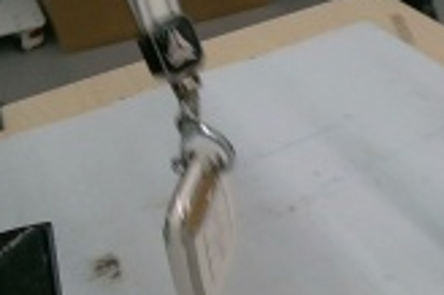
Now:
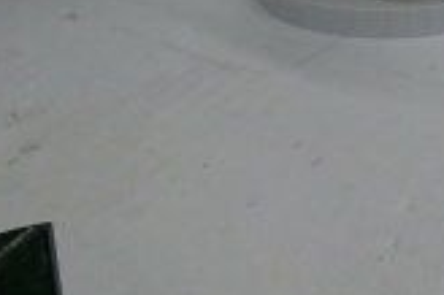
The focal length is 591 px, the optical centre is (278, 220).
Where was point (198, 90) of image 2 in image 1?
out of view
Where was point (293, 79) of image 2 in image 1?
out of view
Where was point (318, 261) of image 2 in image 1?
out of view
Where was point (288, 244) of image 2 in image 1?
out of view
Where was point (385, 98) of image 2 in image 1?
out of view
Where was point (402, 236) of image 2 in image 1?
out of view
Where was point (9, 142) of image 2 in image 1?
out of view
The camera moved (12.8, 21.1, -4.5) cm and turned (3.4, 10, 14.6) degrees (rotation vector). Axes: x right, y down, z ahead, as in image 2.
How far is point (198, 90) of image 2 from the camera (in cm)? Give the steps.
Match in image 1: out of view, so can't triangulate
Depth by eye ≈ 28.0 cm
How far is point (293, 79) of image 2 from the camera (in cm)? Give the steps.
Match in image 1: out of view, so can't triangulate
Depth by eye ≈ 27.8 cm
